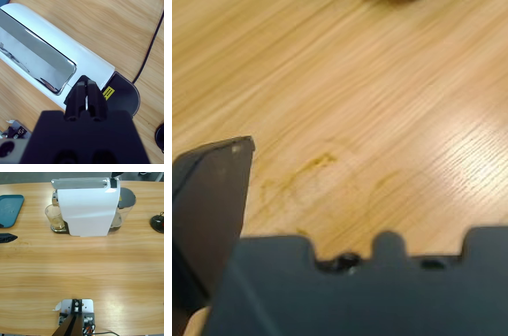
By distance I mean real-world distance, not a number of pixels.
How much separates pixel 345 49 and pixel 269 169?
0.10 m

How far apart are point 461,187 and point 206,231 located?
19.6 centimetres

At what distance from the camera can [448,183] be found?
24.5cm

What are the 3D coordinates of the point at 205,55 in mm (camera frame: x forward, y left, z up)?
(255, 95, 80)

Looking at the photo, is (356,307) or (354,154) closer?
(356,307)

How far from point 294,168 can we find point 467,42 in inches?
6.48

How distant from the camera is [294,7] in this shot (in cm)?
25.9

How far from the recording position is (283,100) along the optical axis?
0.25 meters

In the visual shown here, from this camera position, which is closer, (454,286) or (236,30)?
(454,286)

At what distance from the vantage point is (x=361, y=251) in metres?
0.24

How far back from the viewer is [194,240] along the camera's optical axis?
3.46 inches

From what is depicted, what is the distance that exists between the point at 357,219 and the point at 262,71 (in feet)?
0.42

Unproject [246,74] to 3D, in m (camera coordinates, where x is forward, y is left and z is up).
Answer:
(0.254, 0.067, 0.068)

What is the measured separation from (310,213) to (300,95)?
8.6cm

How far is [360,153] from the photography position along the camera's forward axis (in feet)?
0.81

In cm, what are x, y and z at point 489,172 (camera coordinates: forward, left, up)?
(24.6, -11.2, -0.3)

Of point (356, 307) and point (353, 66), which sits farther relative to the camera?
point (353, 66)

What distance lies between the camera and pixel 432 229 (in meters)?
0.24

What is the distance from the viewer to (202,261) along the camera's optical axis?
0.09 m

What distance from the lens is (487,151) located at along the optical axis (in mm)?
248

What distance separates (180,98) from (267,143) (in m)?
0.07
